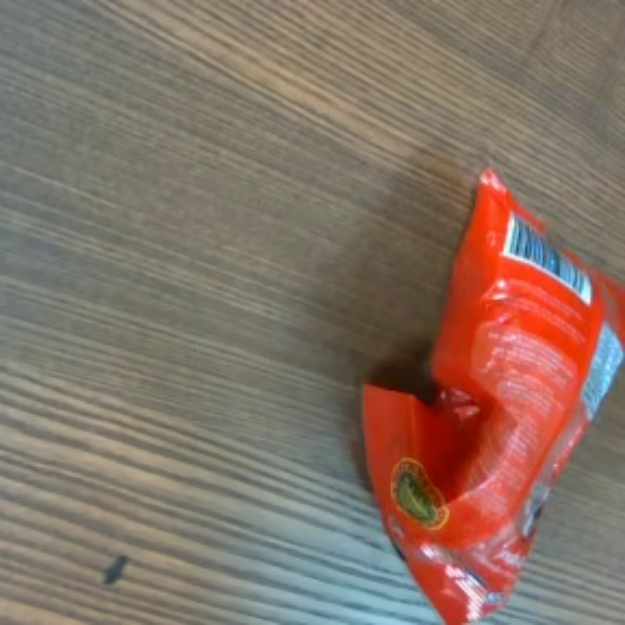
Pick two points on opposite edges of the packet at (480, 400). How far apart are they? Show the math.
Physical span ≈ 13.3 cm
Edge pixels: (404, 559), (555, 248)
Apparent span = √((555 - 404)² + (559 - 248)²) = 346 px
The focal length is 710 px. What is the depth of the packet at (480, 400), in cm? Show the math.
Distance = focal length × physical span / apparent span = 710 × 13.3 / 346 = 27.3 cm
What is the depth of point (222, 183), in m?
0.25
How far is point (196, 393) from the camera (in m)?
0.26
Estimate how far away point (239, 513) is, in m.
0.28
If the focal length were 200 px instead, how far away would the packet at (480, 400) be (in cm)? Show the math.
Distance = focal length × physical span / apparent span = 200 × 13.3 / 346 = 7.7 cm
